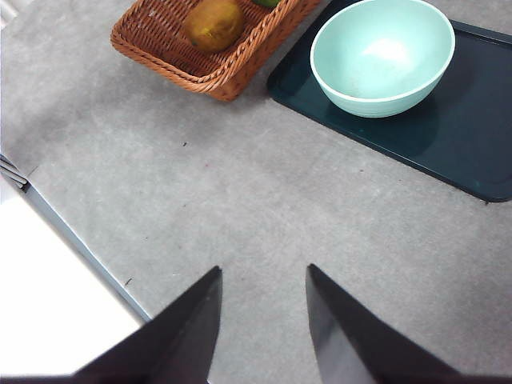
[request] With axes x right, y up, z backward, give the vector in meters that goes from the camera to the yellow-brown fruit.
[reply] -0.054, 0.188, -0.405
